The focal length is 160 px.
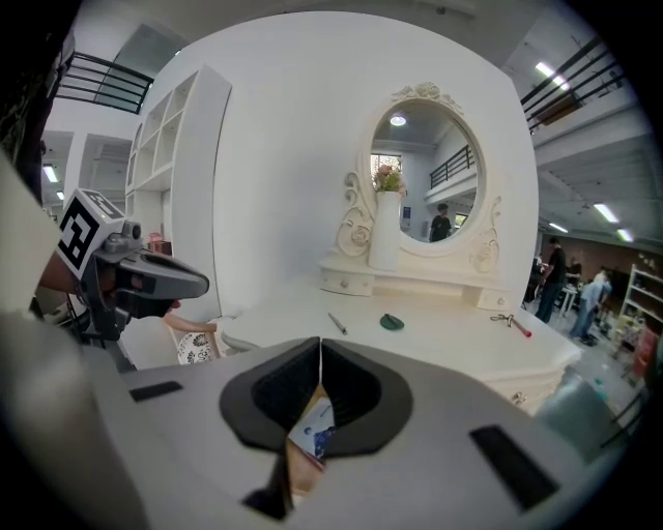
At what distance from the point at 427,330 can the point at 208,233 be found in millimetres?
1045

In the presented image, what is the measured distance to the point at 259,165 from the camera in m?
0.62

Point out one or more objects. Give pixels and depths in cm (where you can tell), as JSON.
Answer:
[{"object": "oval mirror", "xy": [427, 175]}, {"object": "scissors", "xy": [505, 321]}, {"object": "white vase", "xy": [387, 233], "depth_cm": 45.1}]

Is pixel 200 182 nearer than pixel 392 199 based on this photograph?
No

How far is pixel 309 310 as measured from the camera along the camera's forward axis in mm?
393

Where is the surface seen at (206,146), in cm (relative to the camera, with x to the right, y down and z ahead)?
(-63.6, -62.9, 59.1)

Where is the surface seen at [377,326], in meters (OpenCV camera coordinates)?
(0.116, 0.141, 0.332)

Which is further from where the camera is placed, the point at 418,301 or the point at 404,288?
the point at 404,288

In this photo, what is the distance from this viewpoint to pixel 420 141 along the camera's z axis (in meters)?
0.46

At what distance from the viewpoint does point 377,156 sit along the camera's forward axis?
19.69 inches

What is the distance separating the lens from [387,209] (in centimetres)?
44.1

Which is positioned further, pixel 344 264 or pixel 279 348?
pixel 344 264

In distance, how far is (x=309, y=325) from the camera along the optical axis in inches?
12.84

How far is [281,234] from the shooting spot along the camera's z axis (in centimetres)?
67.1

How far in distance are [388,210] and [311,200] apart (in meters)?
0.32

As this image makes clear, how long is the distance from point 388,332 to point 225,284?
0.89 m

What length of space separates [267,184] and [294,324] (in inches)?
24.11

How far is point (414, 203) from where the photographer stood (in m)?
0.52
